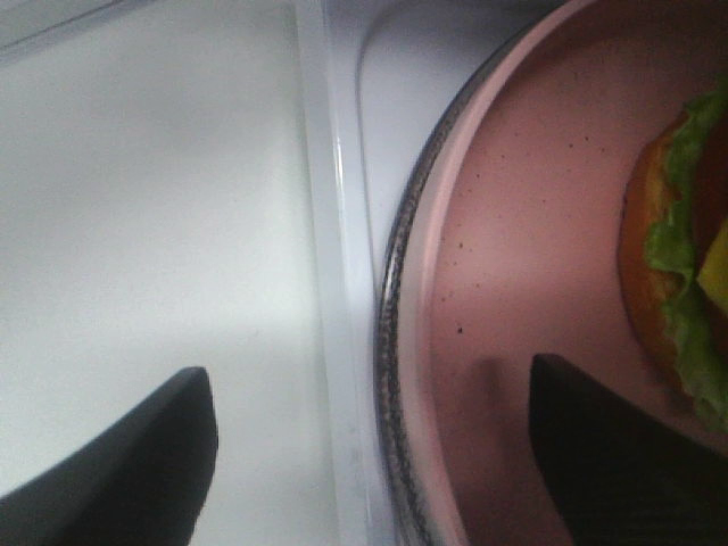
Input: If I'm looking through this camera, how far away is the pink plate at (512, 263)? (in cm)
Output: 16.5
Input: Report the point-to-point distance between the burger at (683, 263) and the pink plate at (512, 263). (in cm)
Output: 4.3
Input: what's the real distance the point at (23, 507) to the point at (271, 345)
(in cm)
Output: 13.0
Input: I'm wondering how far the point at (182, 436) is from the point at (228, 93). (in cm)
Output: 13.4
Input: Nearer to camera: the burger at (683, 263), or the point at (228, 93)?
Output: burger at (683, 263)
